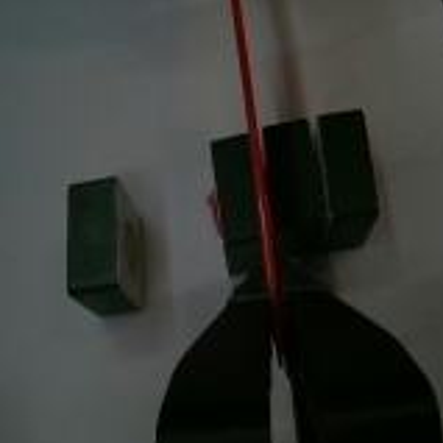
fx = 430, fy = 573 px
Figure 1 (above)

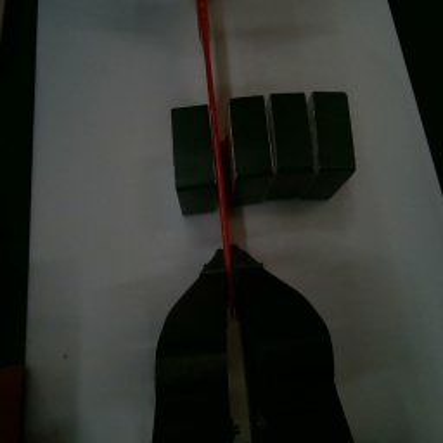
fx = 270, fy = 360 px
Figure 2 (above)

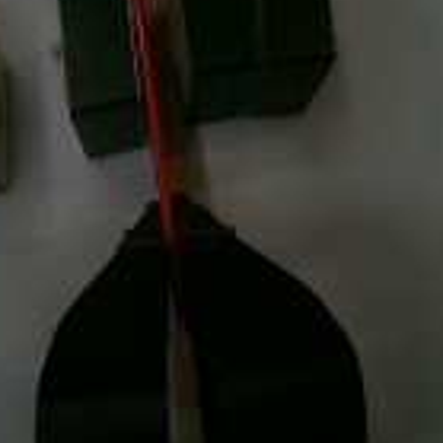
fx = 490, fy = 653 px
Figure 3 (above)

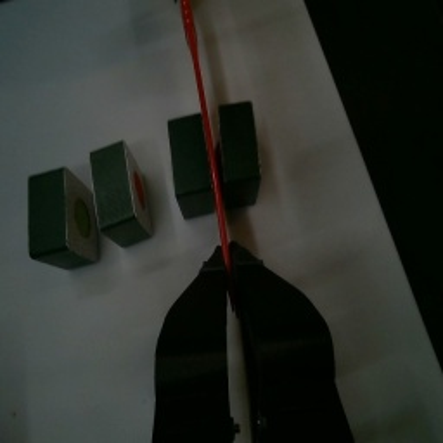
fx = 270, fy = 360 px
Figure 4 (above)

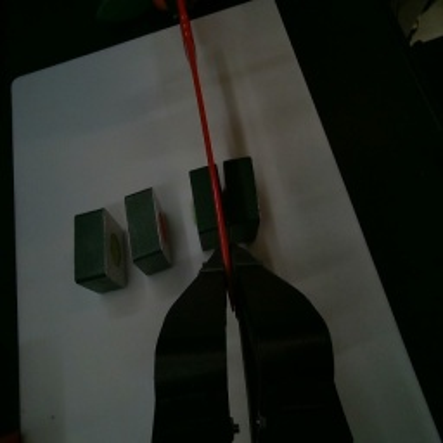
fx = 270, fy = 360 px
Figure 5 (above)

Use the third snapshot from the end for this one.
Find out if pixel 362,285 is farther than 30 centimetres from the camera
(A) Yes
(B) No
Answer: B
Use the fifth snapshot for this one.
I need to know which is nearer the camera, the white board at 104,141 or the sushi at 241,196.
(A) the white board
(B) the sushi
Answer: B
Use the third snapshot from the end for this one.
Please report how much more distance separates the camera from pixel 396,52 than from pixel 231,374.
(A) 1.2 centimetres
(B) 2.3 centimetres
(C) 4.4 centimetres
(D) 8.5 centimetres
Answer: D
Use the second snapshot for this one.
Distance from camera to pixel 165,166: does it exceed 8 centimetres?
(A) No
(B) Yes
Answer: B
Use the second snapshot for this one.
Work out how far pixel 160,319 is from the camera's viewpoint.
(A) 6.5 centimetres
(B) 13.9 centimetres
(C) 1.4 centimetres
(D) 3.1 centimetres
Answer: B
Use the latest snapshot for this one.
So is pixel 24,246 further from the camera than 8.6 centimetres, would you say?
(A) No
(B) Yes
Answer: B
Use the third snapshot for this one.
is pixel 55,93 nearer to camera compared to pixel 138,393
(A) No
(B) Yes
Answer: A
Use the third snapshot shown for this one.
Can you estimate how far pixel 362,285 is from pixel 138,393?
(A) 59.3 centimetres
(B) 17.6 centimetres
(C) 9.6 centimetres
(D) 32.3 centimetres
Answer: C
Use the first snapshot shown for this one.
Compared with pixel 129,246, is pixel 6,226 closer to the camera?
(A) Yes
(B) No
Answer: B
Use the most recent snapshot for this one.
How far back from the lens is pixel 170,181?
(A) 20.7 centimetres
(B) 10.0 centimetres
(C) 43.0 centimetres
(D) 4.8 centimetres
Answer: A
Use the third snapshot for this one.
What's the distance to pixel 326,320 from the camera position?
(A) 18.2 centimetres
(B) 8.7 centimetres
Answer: B
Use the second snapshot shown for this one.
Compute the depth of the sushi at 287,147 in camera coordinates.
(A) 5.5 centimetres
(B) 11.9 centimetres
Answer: B
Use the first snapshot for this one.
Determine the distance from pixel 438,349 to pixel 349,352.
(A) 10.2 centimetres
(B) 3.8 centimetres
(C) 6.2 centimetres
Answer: A
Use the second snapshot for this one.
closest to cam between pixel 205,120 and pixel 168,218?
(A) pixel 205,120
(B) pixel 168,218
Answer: A
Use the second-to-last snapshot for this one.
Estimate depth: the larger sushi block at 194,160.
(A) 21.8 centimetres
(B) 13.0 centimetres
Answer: B
